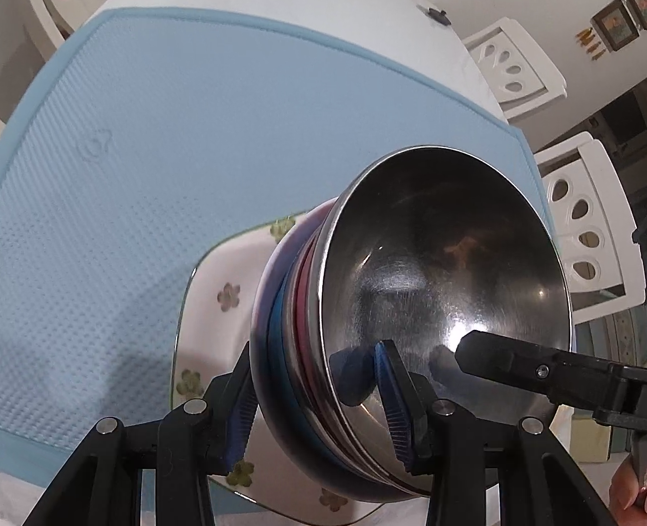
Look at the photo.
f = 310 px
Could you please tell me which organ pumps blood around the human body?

The heart

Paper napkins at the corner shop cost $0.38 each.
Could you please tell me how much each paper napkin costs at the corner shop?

Each paper napkin costs $0.38.

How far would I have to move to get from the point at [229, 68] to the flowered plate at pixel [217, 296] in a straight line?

23.7 centimetres

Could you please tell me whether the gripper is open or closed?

The gripper is open, with its jaws apart.

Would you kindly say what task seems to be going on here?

A gripper seems to be handling a stack of nested bowls over a table.

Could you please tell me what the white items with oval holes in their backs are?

Plastic chairs

